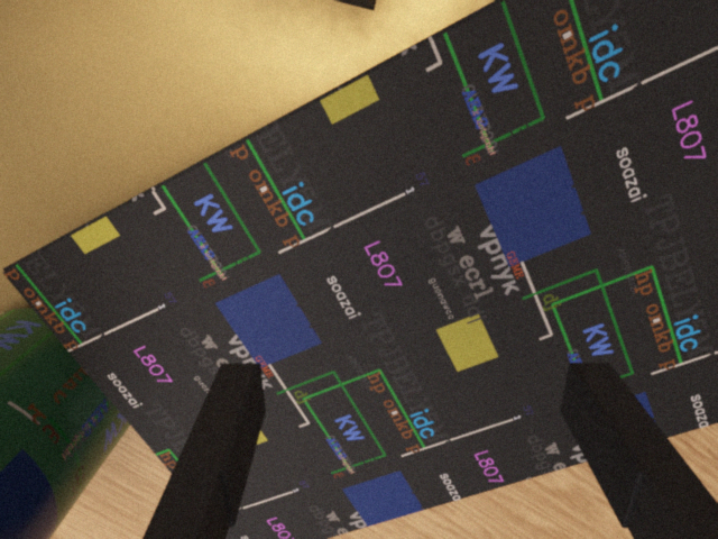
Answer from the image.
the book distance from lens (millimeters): 148
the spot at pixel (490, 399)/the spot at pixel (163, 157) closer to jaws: spot at pixel (490, 399)
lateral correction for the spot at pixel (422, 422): right
